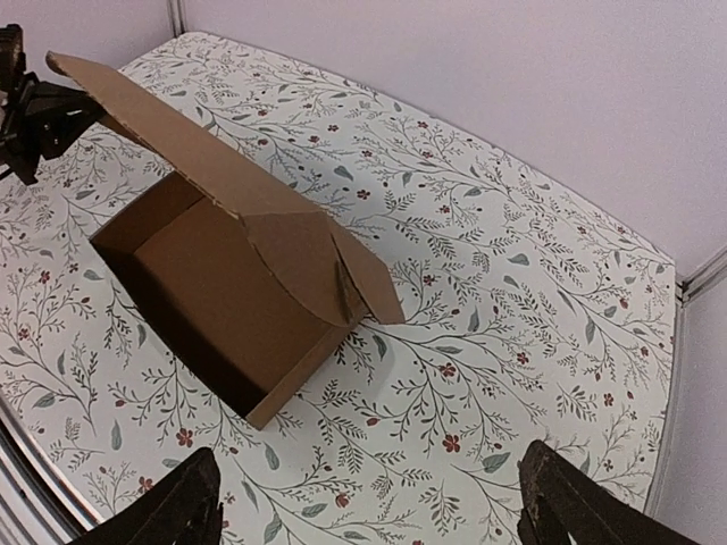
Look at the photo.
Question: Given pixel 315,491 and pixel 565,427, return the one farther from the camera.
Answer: pixel 565,427

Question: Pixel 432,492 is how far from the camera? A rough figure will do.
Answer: 31 centimetres

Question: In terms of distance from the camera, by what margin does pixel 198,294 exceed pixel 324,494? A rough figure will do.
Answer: 8 centimetres

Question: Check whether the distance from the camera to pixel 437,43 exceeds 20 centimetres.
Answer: yes

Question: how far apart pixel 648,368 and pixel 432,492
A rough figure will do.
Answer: 33 centimetres

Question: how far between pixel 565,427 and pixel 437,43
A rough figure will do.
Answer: 54 centimetres

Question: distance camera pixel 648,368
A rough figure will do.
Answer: 40 centimetres

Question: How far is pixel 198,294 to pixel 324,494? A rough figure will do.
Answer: 24 centimetres

